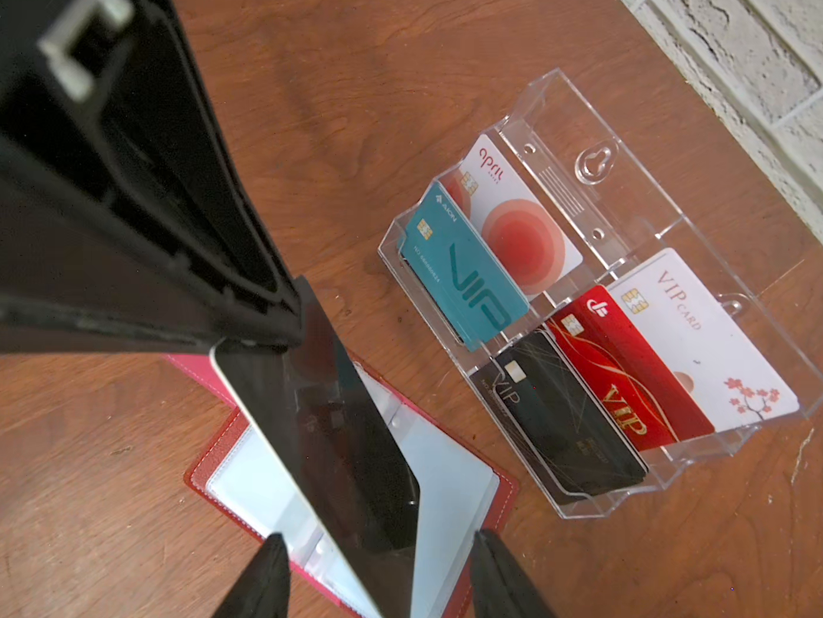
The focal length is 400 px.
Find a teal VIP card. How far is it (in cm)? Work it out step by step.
Pixel: (469, 276)
Endpoints: (414, 213), (501, 332)
Span in the image = √((501 - 414)² + (332 - 213)²) = 147 px
True span ≈ 8.7 cm
Distance from the camera = focal length × true span / span in the image = 400 × 8.7 / 147 = 23.7 cm
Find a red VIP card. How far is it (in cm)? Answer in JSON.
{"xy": [628, 386], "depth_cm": 21.4}
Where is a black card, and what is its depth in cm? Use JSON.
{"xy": [568, 422], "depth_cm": 21.9}
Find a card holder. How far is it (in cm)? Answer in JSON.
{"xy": [456, 471], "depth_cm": 22.7}
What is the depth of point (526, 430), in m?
0.237
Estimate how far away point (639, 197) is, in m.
0.212
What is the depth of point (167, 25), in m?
0.067
